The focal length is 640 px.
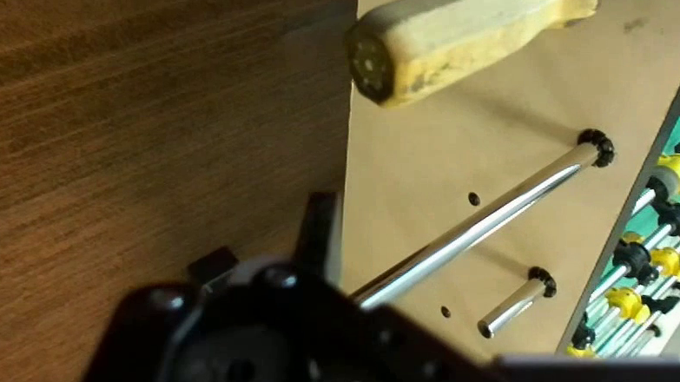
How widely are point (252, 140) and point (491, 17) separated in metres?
1.260

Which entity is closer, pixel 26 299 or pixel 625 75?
pixel 625 75

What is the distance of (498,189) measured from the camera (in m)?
0.529

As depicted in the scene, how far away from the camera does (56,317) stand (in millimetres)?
1424

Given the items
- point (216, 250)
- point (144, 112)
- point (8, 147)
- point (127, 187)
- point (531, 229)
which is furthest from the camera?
point (216, 250)

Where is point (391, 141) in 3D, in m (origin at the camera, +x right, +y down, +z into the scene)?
(0.051, -0.049, 0.621)

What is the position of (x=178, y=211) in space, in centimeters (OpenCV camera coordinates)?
(-35.6, 4.3, 145.6)

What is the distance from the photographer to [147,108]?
4.059 feet

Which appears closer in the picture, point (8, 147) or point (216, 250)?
point (8, 147)

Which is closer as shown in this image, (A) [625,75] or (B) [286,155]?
(A) [625,75]

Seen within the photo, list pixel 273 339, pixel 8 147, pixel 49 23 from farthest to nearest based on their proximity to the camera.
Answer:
1. pixel 8 147
2. pixel 49 23
3. pixel 273 339

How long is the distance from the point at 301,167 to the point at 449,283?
101.5cm

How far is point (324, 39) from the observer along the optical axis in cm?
141.0

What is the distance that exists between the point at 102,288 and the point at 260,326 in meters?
1.445

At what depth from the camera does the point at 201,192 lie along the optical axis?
1464 millimetres

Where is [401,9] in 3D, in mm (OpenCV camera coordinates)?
(21, -63, 217)

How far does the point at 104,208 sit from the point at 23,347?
359 millimetres

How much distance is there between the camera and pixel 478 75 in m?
0.490

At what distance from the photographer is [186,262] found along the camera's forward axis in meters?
1.576

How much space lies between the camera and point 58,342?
147.5 cm

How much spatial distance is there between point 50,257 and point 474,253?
1000mm

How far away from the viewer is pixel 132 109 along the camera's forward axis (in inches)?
47.96

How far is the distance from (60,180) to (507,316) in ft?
3.158
